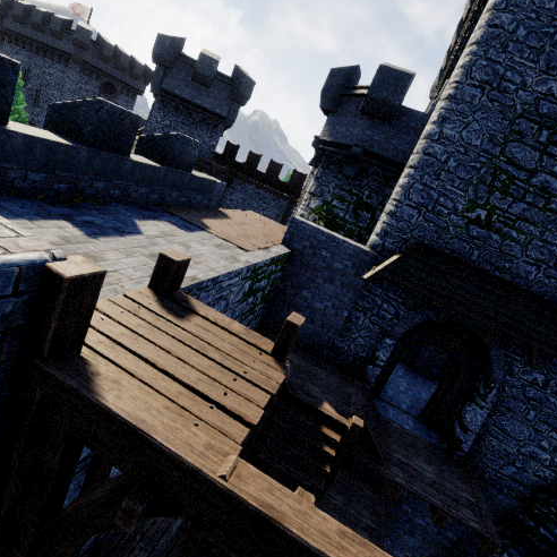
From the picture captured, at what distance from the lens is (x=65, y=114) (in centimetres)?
715

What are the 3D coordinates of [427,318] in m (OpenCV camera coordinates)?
(4.53, 1.20, 11.36)

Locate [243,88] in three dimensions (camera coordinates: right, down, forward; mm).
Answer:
(-2461, -13341, 24854)

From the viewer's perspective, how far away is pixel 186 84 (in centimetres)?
2426

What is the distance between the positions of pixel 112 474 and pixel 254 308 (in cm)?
549

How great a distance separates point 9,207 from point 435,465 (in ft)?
39.6

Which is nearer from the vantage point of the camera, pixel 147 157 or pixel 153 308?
pixel 153 308

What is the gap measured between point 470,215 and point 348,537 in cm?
1062

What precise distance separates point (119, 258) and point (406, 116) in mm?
13593

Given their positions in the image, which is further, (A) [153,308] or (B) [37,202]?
(B) [37,202]

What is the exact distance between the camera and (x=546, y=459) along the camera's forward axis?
1123cm

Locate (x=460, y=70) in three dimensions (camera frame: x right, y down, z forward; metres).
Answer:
(5.17, -5.96, 10.38)

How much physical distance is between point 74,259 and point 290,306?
10.3 metres

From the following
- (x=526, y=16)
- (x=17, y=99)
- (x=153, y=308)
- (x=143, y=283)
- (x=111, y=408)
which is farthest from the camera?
(x=17, y=99)

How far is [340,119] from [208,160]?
12.0 m

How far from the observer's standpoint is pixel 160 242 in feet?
22.4

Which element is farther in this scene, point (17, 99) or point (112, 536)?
point (17, 99)

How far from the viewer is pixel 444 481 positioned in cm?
1030

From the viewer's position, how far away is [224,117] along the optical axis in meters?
25.5

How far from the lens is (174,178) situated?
1004cm

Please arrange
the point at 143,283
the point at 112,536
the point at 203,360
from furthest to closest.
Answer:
the point at 112,536 → the point at 143,283 → the point at 203,360

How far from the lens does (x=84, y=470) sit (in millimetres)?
5071

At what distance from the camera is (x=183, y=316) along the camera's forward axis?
13.5ft
